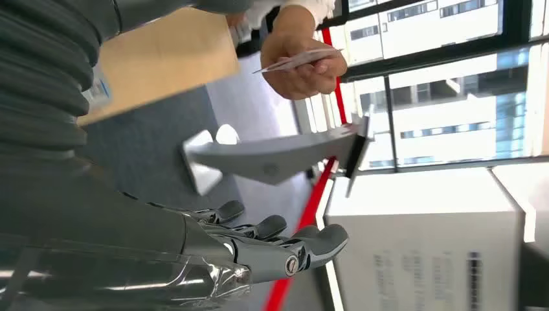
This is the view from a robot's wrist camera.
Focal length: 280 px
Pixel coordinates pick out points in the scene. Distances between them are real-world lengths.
<question>Between the spot at pixel (226, 195) and the spot at pixel (217, 201), how far is it?</question>
<answer>11 centimetres</answer>
<question>Compute the depth of the spot at pixel (217, 201) in camera coordinates.</question>
<answer>195 centimetres</answer>
<question>How far is the spot at pixel (226, 195) from me, looking through this camera?</question>
<answer>204 centimetres</answer>
